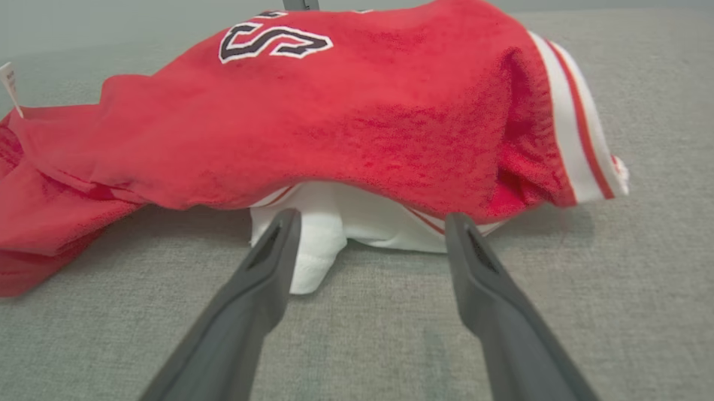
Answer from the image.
Comparing how far pixel (x=94, y=211) and the garment near (x=319, y=116) are from the camera, the nearer is the garment near (x=319, y=116).
The distance between the lens and pixel (x=711, y=146) is 20.2 centimeters.
Measured from the camera, pixel (x=493, y=316) is 7.4 centimeters away.
Pixel (x=440, y=148) lies at roughly 14.2 centimeters from the camera.
